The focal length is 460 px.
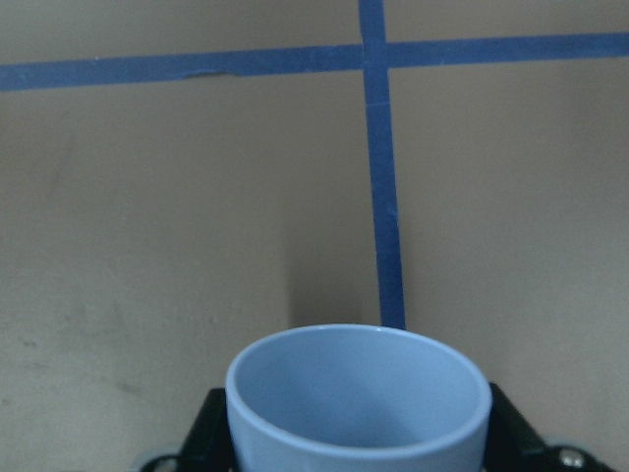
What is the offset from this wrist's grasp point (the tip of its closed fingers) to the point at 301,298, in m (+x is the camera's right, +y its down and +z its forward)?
(-0.018, -0.033, 0.025)

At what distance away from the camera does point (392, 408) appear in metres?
0.167

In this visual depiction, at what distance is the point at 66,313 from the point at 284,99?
0.397ft

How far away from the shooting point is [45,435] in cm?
18.3

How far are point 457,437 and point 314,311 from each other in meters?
0.077

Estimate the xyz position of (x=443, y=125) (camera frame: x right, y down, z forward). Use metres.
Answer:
(0.052, -0.045, 0.184)

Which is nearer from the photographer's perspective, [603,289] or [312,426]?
[312,426]

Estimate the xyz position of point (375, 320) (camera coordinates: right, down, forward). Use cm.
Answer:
(2.5, 3.4, 18.7)

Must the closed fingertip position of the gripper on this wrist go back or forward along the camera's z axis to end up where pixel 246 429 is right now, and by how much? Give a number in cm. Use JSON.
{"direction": "back", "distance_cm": 3.7}

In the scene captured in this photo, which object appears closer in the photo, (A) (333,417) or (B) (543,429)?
(A) (333,417)

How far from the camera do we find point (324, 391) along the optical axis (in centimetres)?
16.9

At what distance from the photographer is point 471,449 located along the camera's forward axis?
0.410 feet

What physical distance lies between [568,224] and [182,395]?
17.3 cm

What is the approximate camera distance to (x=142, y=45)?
177 millimetres

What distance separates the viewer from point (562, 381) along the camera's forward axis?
192 mm

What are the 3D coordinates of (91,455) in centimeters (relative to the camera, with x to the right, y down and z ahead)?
(-9.1, 8.9, 18.5)

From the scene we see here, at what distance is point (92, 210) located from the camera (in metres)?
0.179

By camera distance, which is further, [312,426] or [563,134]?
[563,134]

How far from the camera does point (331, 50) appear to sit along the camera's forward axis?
0.180m

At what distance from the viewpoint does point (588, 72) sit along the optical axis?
0.185 metres

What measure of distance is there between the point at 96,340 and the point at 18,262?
43 mm

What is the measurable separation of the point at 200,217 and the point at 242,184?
0.021m

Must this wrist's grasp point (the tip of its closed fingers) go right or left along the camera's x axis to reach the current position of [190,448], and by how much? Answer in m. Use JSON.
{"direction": "left", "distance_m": 0.043}

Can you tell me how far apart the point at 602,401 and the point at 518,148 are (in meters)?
0.114

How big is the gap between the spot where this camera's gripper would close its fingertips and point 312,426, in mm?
18
